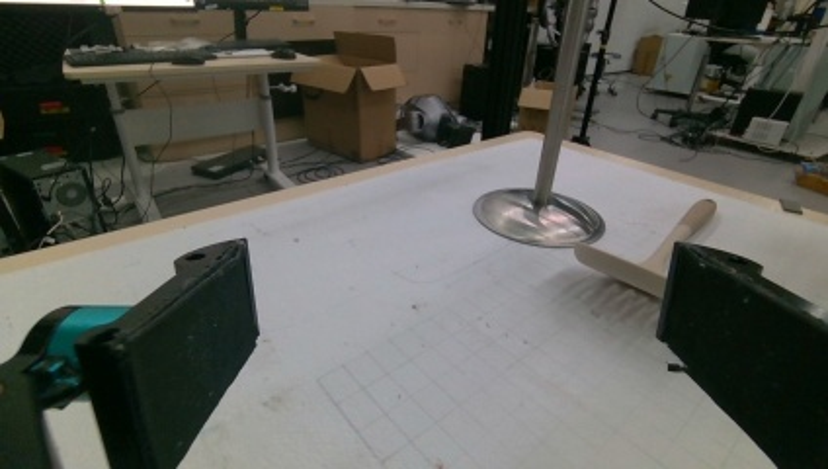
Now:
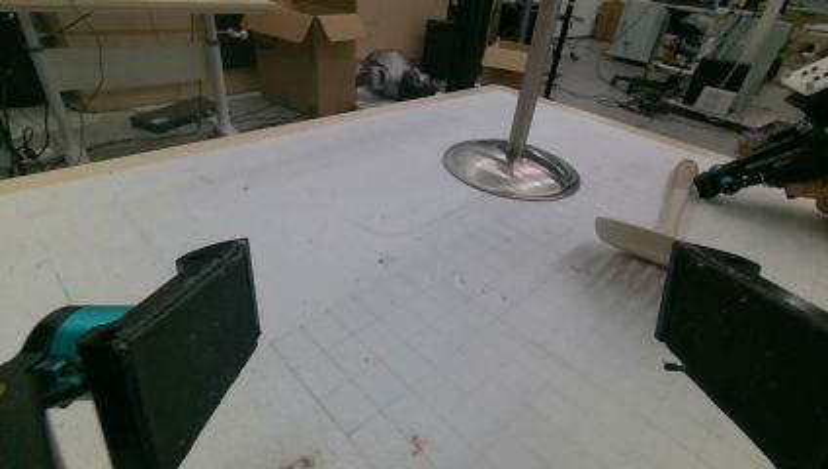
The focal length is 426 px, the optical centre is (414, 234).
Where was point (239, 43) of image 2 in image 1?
[288, 96]
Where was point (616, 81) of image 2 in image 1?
[657, 114]
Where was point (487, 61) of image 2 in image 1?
[523, 101]
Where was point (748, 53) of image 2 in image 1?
[799, 82]
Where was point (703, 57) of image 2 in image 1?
[750, 87]
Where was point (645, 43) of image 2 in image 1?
[686, 76]
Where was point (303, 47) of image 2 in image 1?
[347, 97]
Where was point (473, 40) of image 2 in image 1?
[508, 80]
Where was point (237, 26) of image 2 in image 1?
[287, 81]
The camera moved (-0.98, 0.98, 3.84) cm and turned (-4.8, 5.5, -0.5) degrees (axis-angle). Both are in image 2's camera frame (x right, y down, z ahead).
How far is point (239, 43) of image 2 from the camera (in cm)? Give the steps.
In image 1: (288, 96)
Lens distortion: small
Corrected for the turn = (288, 96) rotated by (4.8, -5.5, 0.5) degrees = (239, 48)
Parallax in y = 48 - 43 = 5 px, too small to triangulate
Depth by eye ~ 226.2 cm
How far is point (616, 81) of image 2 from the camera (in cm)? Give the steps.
In image 1: (657, 114)
Lens distortion: small
Corrected for the turn = (657, 114) rotated by (4.8, -5.5, 0.5) degrees = (612, 83)
Parallax in x = 612 - 616 = -4 px, too small to triangulate
Depth by eye ~ 359.3 cm
